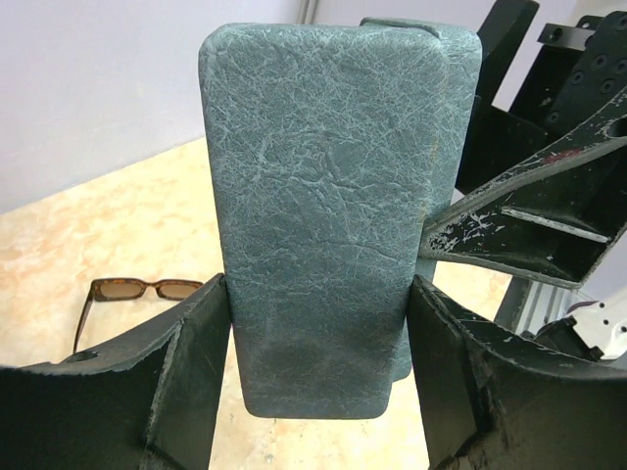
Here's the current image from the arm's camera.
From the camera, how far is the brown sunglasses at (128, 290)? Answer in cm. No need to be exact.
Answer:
Approximately 52cm.
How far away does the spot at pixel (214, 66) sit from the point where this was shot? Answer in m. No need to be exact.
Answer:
Its depth is about 0.09m.
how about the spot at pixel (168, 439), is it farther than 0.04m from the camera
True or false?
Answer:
true
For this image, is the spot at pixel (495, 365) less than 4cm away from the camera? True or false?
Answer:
false
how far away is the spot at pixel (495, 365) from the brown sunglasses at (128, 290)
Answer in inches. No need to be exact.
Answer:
approx 21in
